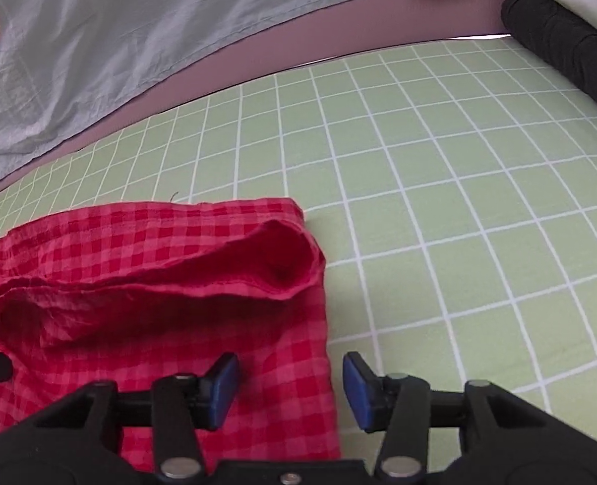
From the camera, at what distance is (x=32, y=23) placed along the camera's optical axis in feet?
0.946

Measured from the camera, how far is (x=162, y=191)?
296 mm

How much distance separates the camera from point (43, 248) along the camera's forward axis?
20.5 cm

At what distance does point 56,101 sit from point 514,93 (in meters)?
0.503

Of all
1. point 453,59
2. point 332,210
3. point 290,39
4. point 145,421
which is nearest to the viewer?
point 145,421

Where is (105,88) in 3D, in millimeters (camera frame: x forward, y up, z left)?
(379, 189, 230)

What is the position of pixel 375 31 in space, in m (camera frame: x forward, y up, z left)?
(0.360, 0.234, -0.085)

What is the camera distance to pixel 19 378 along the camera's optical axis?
0.153 m

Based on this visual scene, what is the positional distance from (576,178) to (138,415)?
276mm

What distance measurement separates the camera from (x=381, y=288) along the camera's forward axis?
192mm

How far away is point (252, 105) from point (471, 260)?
254 mm

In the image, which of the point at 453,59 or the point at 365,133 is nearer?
the point at 365,133

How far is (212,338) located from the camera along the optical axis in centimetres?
16.5

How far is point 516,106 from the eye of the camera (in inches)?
10.26

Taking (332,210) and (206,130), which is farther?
(206,130)

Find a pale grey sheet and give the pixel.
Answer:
[135,8]

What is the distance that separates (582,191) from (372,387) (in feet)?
0.688

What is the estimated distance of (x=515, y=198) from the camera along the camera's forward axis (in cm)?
20.5
